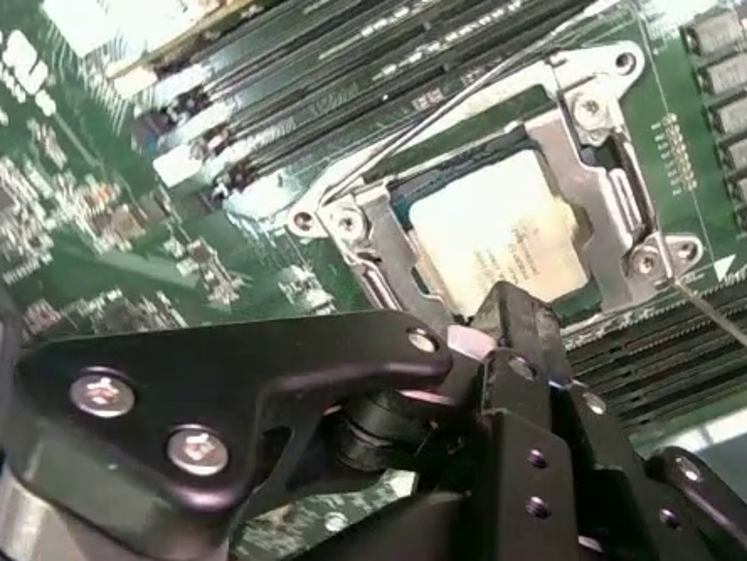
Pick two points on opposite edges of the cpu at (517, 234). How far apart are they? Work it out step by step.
Physical span ~ 4.4 cm
Edges: (426, 275), (572, 210)
Apparent span = sqrt((572 - 426)**2 + (275 - 210)**2) = 160 px
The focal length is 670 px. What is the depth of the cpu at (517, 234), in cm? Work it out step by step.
Distance = focal length * physical span / apparent span = 670 * 4.4 / 160 = 18.4 cm
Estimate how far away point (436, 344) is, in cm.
11.6
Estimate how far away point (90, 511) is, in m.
0.066
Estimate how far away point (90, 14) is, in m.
0.159
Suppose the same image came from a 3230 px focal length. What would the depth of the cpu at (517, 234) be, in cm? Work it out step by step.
Distance = focal length * physical span / apparent span = 3230 * 4.4 / 160 = 88.8 cm
